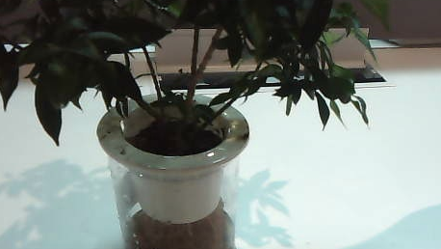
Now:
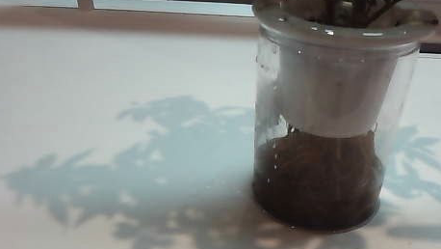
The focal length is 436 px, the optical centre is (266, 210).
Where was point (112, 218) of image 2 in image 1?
out of view
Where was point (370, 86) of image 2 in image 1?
[203, 188]
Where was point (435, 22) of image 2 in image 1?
[246, 136]
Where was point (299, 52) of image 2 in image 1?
[141, 175]
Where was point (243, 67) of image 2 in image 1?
hidden
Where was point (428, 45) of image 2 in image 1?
hidden
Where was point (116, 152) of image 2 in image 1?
out of view
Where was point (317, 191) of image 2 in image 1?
out of view
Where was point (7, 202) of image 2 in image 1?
out of view
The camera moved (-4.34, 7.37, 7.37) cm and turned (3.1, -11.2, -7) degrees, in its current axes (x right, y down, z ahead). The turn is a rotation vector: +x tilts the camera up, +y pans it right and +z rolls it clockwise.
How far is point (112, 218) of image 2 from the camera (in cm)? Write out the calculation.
Same point in image 1: out of view, so can't triangulate
Depth ≈ 32.0 cm
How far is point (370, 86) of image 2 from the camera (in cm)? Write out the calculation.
Same point in image 1: (203, 188)
Lens distortion: small
Without the rotation = (203, 188) rotated by (-3.1, 11.2, 7) degrees = (290, 209)
Shift in y = 209 − 86 = 123 px
Pixels from centre = 209 − 210 = -1 px
Depth = (focal length × move down − pixels from centre × move ahead) ÷ shift = (436 × 7.37 − (-1) × 7.37) ÷ 123 = (3213.32 − (-7.37)) ÷ 123 = 3220.69 ÷ 123 = 26.2 cm
